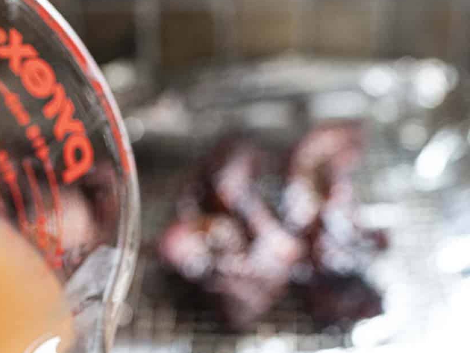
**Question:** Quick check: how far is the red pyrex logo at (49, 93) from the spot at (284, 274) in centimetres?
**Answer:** 22.0 centimetres.

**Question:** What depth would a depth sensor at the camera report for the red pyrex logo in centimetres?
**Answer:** 46.2 centimetres.

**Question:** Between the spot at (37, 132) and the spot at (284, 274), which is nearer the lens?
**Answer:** The spot at (37, 132).

